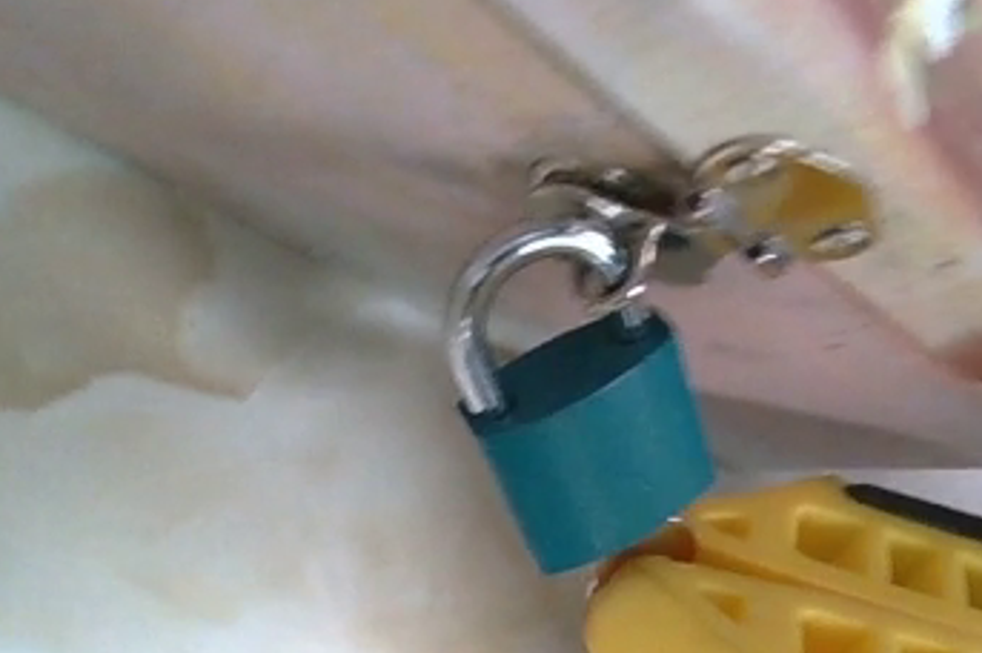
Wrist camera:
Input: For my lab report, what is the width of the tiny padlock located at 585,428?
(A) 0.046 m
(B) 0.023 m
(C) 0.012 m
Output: B
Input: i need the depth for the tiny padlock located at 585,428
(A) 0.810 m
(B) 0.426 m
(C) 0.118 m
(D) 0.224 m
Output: C
